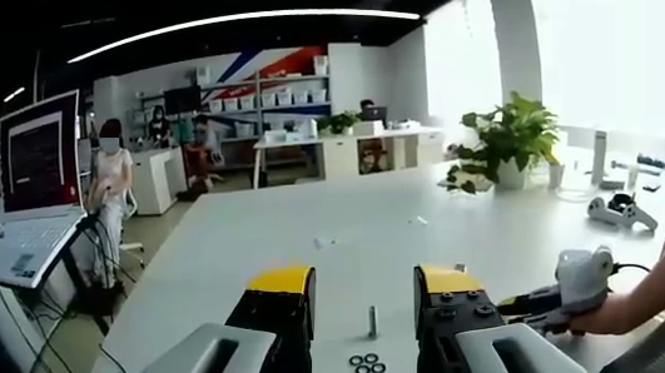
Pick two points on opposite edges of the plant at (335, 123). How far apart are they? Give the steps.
Real size ≈ 53.2 cm
Edges: (318, 129), (357, 118)
Apparent size = √((357 − 318)² + (129 − 118)²) = 41 px
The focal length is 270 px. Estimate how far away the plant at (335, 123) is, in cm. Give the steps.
Distance from the camera = focal length × real size ÷ apparent size = 270 × 53.2 ÷ 41 = 350.3 cm
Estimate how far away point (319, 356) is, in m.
0.276
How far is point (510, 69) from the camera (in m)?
2.612
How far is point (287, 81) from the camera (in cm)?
449.8
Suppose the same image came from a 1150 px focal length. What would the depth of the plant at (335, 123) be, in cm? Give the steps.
Distance from the camera = focal length × real size ÷ apparent size = 1150 × 53.2 ÷ 41 = 1492.2 cm
